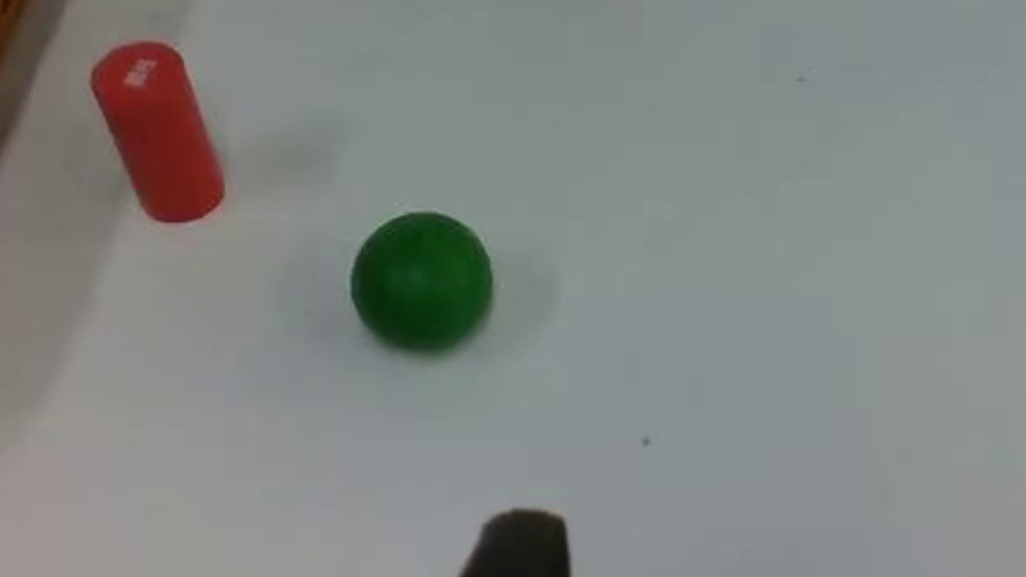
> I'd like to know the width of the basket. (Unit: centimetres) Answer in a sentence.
I can't tell, because I don't see any basket.
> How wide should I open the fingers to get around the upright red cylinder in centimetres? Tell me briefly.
2.9 cm
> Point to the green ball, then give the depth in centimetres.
419,283, 43.5 cm
